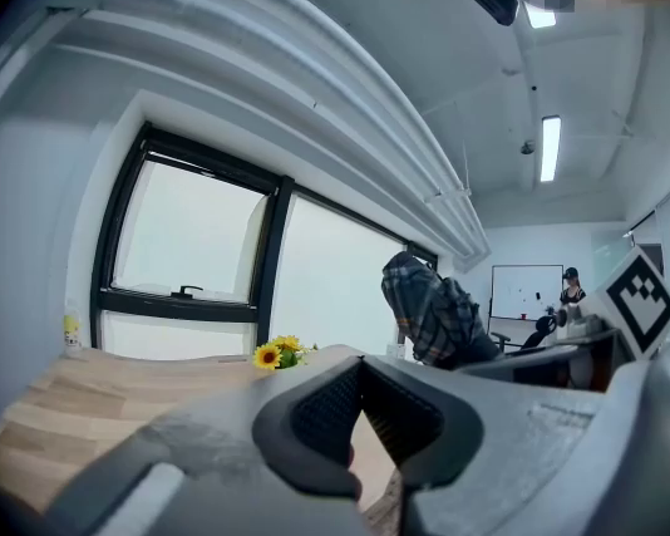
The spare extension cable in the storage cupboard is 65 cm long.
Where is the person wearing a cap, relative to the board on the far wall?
Next to its right side
What's nearer the camera in this picture, the surface at (324,153) or the spot at (437,319)? Reply in plain English.
Looking at the surface at (324,153) and the spot at (437,319), what sits nearer the lens is the spot at (437,319).
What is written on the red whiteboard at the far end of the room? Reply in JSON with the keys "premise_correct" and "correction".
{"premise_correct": false, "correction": "The board at the far end of the room is white, not red."}
Tell me how far into the scene the surface at (425,119) sits, measured from the camera. Measure in m. Reply in plain English.
Relative to the camera, the surface at (425,119) sits at a depth of 1.74 meters.
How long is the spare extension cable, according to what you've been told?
The spare extension cable is 65 cm long.
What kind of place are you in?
An indoor office or lab room
closest to cam between the surface at (521,171) and the surface at (292,178)? Reply in plain English.
From the camera's viewpoint, the closer of the surface at (521,171) and the surface at (292,178) is the surface at (292,178).
Q: distance between the surface at (324,153) and the spot at (437,319), in m? Reply in plain English.
A string stretched from the surface at (324,153) to the spot at (437,319) would measure 1.20 meters.
